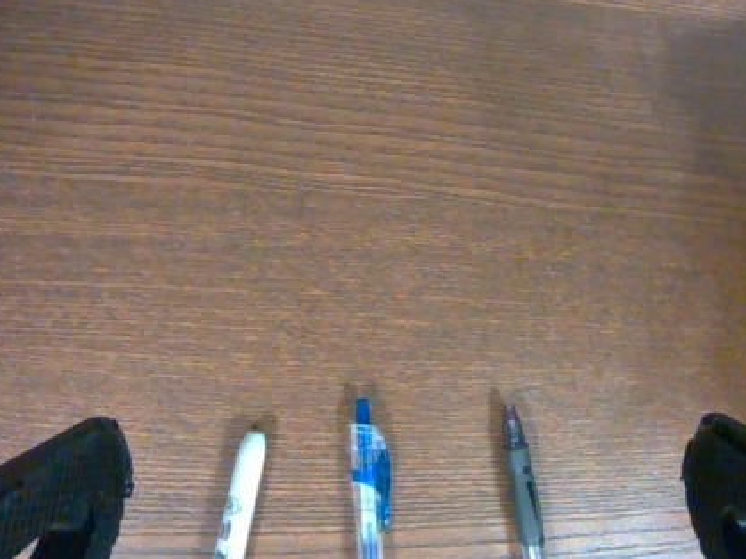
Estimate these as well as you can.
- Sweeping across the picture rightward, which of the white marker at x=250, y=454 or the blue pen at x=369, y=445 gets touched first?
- the white marker
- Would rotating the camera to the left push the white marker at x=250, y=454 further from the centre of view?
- no
